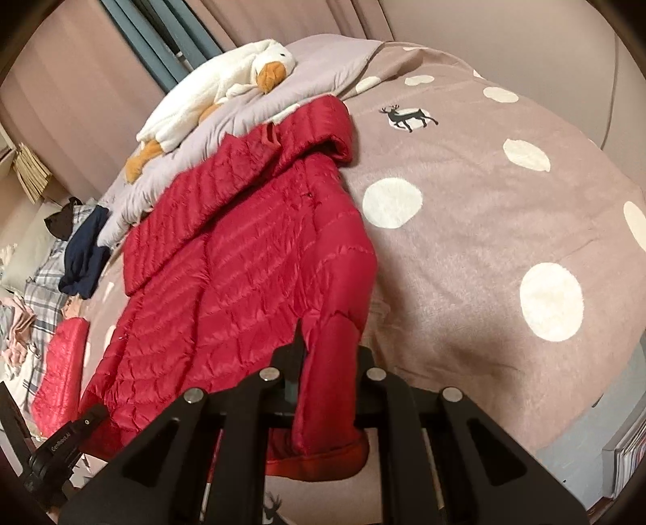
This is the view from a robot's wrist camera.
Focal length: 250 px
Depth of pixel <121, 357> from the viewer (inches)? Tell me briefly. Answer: Pixel <121, 357> has a depth from the camera of 9.4 in.
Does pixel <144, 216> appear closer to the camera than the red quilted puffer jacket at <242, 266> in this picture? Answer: no
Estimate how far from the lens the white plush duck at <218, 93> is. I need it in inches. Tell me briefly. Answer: Along the camera's viewing axis, the white plush duck at <218, 93> is 22.1 in out.
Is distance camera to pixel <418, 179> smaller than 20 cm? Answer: no
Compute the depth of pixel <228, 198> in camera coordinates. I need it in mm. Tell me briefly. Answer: In this image, the depth of pixel <228, 198> is roughly 297 mm.
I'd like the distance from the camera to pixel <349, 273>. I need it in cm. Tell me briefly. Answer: From the lens, pixel <349, 273> is about 13.0 cm away.
